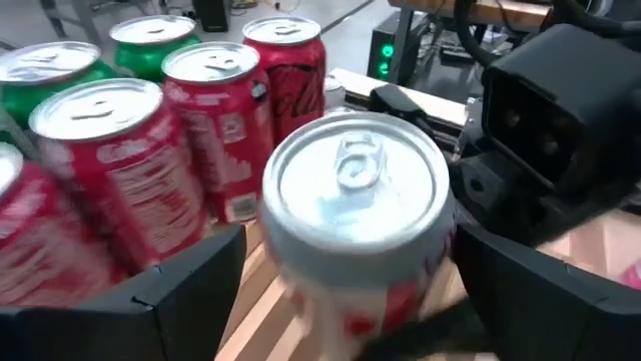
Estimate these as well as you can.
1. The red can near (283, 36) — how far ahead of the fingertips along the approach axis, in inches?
5.8 inches
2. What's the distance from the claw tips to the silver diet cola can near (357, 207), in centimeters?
2.3 centimeters
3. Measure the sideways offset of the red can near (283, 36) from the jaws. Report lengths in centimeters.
left 3.7 centimeters
